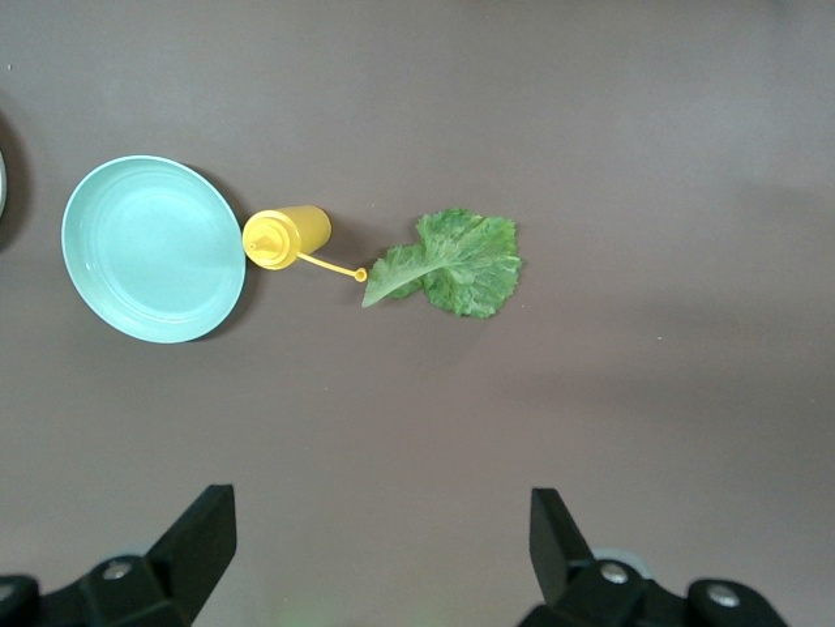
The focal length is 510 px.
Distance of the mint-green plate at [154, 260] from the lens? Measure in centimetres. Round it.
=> 55cm
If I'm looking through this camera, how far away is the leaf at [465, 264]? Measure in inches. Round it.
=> 21in
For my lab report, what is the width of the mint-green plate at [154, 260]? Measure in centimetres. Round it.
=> 20cm
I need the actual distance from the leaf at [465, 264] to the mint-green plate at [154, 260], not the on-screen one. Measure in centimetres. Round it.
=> 34cm
